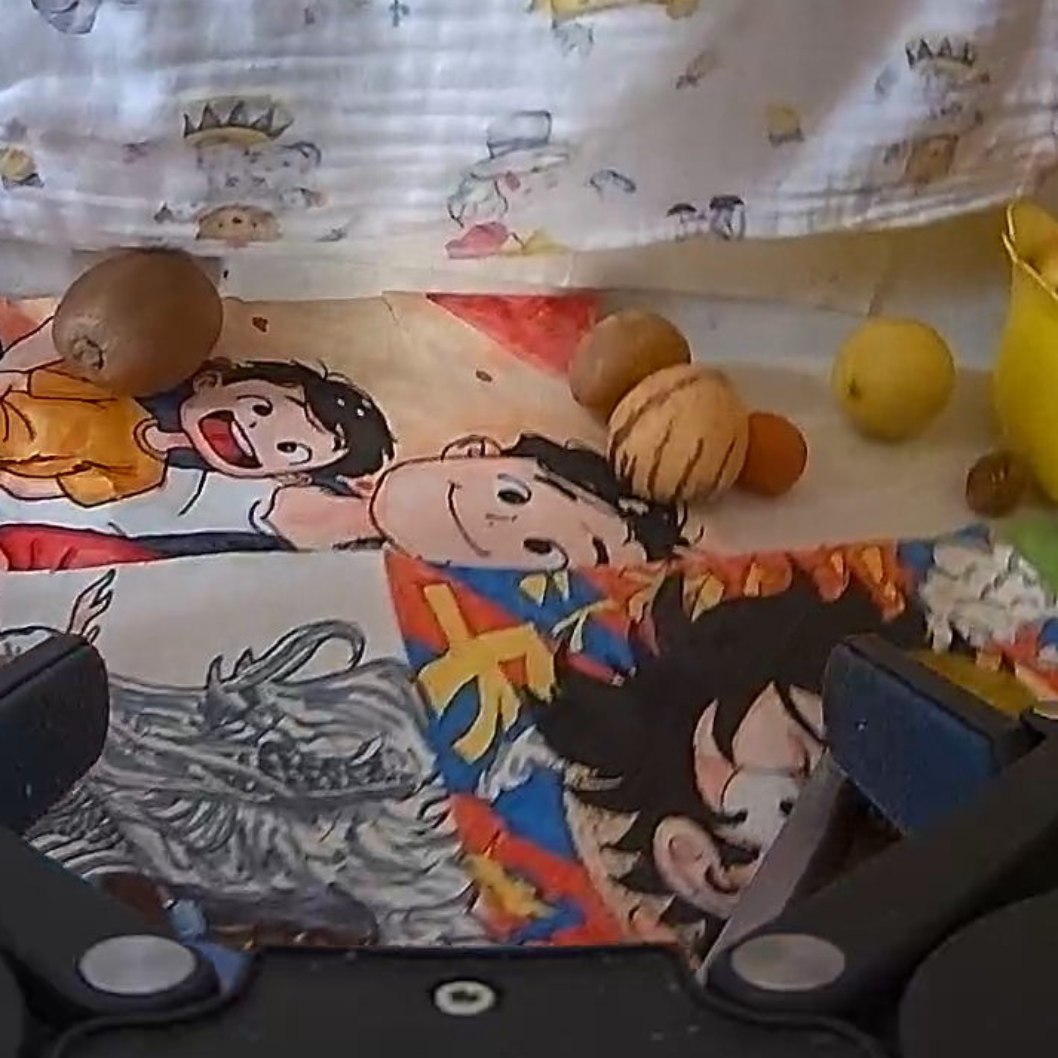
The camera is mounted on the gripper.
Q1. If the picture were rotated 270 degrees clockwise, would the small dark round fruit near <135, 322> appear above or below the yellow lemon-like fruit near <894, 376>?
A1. below

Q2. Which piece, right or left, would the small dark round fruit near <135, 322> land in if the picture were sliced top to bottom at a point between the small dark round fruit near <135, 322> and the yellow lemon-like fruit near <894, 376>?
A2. left

